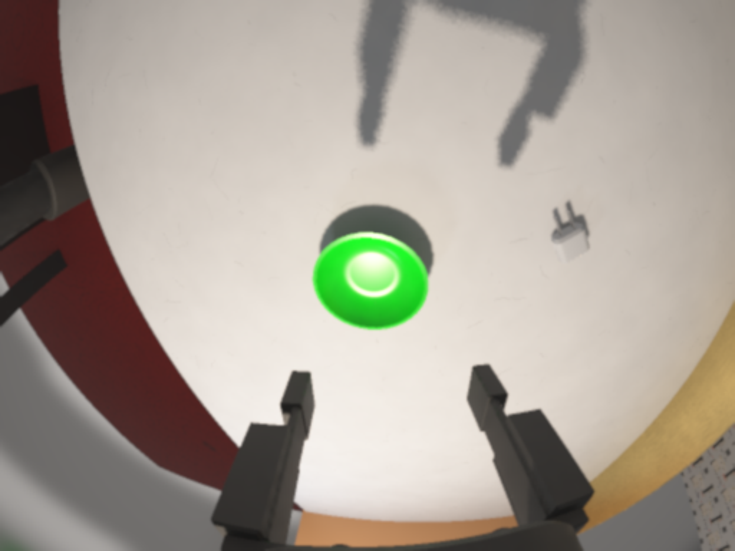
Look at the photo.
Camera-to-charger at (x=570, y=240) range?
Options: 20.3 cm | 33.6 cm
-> 20.3 cm
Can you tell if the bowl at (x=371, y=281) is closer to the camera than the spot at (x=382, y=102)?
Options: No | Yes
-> No
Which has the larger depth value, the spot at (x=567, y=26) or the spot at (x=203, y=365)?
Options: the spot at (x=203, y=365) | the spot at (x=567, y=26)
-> the spot at (x=203, y=365)
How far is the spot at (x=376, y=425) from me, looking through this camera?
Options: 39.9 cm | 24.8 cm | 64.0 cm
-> 39.9 cm
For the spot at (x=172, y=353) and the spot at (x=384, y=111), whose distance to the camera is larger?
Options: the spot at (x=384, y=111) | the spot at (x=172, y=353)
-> the spot at (x=172, y=353)
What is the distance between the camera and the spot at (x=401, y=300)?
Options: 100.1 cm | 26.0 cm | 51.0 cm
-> 26.0 cm
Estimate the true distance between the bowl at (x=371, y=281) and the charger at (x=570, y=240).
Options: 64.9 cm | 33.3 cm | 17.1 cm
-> 17.1 cm
